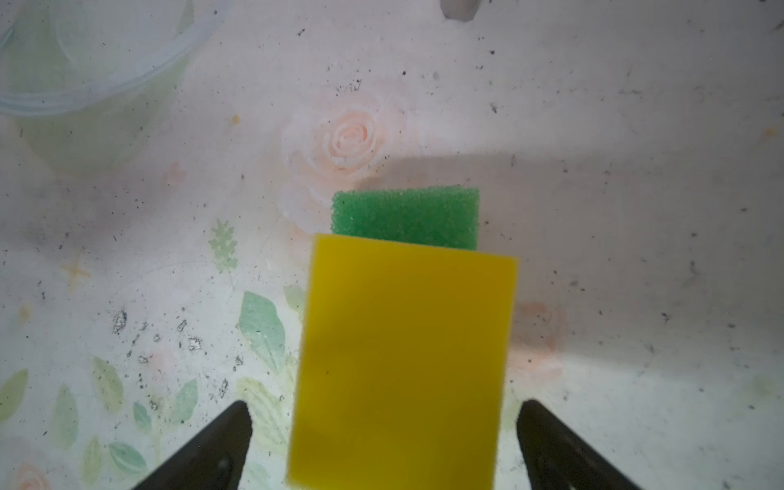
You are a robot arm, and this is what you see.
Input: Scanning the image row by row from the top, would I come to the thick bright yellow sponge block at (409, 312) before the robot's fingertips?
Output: yes
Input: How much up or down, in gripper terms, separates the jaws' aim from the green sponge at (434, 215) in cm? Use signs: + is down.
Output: -4.9
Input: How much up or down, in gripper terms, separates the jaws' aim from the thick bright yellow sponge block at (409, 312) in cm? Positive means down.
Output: -3.1
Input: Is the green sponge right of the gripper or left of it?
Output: right
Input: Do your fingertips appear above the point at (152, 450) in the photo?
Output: yes
